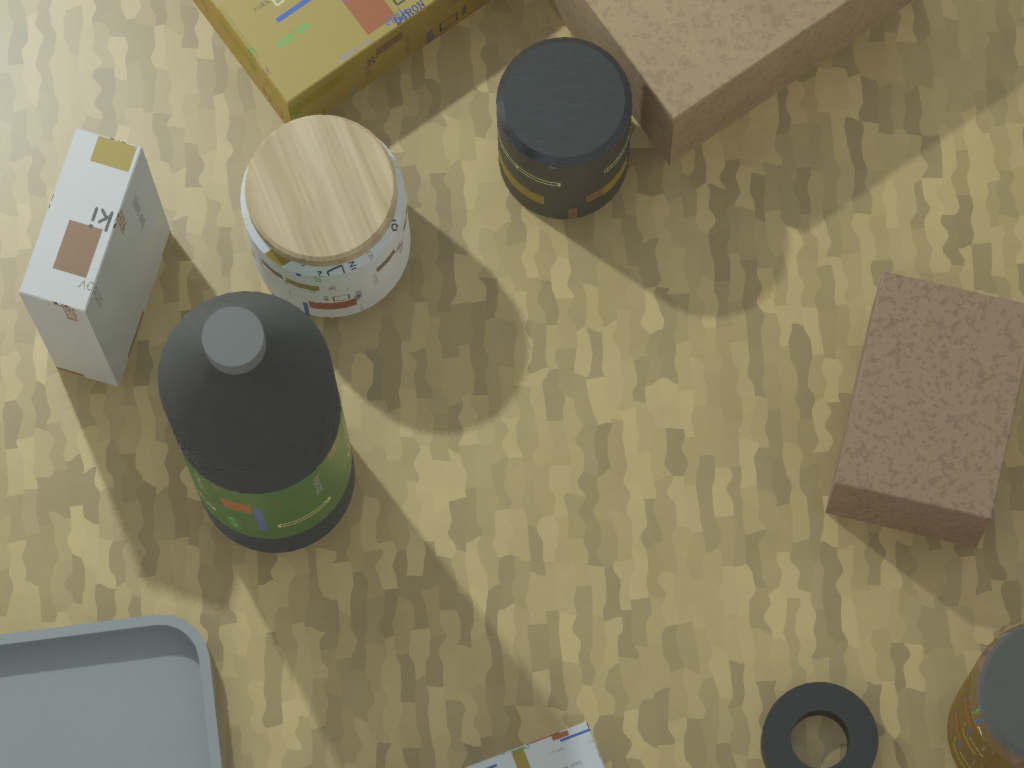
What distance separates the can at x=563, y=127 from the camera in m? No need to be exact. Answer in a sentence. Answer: That's 2.1 metres.
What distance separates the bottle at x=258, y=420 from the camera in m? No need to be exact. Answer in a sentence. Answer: That's 1.9 metres.
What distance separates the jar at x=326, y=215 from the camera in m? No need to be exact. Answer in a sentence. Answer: That's 2.1 metres.
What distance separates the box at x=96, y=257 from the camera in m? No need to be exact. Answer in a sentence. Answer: That's 2.1 metres.
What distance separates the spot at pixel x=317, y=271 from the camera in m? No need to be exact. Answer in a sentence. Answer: That's 2.1 metres.
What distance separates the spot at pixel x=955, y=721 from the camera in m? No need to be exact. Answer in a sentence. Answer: That's 2.1 metres.
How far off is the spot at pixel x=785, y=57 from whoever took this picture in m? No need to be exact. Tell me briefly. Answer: Roughly 2.2 metres from the viewpoint.
